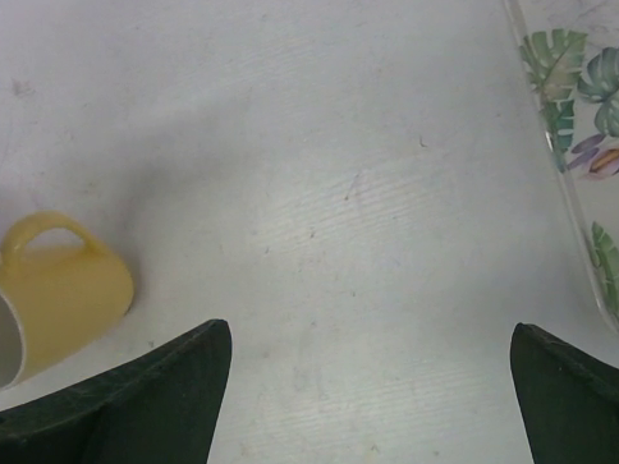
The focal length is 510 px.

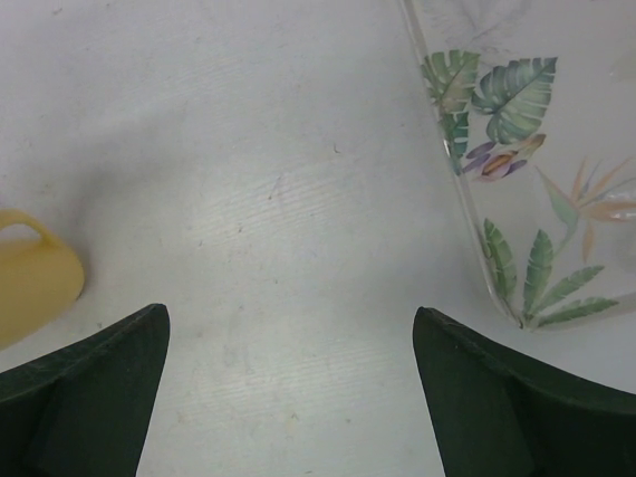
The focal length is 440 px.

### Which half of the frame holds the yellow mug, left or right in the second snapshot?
left

